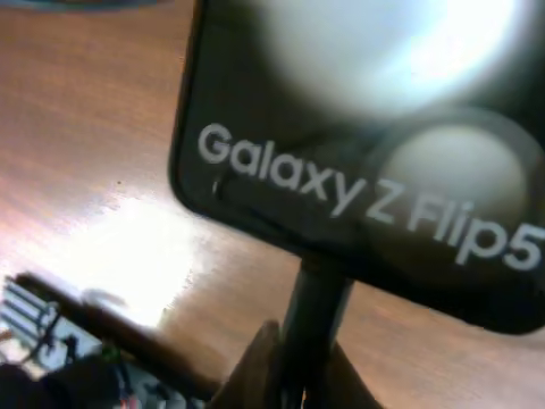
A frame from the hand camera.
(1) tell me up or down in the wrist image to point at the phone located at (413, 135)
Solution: up
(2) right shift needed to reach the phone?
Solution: Yes
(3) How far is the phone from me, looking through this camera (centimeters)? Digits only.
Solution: 5.7
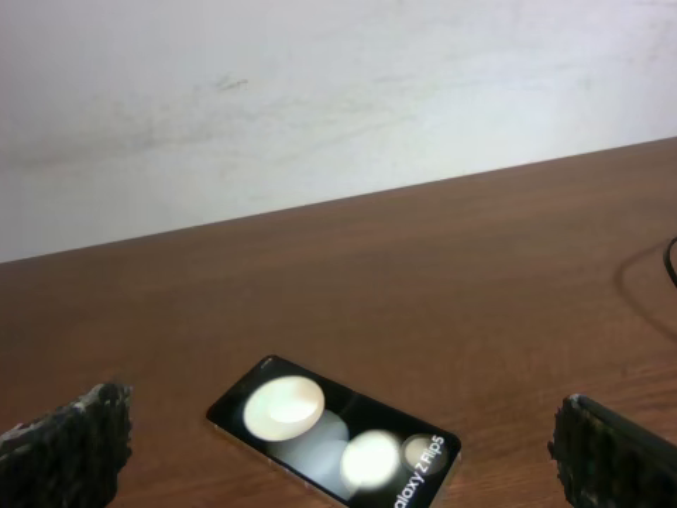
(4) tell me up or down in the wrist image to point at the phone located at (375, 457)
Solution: down
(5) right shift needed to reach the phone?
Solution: Yes
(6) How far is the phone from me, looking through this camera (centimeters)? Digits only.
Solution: 27.5
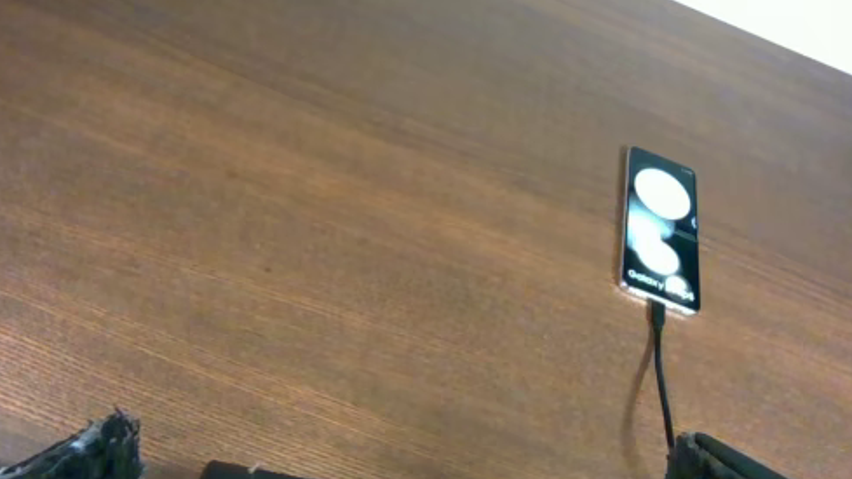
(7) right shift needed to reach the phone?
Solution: Yes
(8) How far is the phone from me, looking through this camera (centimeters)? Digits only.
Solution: 46.6
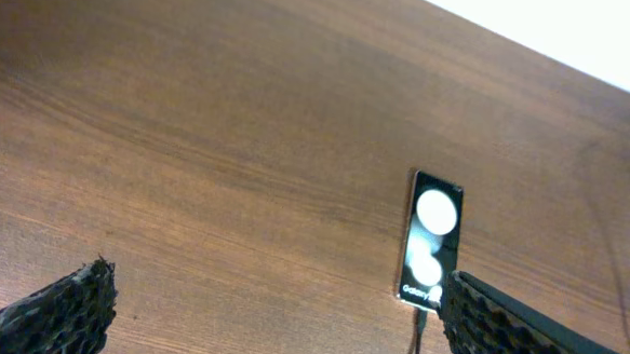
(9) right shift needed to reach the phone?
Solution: Yes
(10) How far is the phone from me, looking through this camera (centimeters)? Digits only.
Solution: 43.7
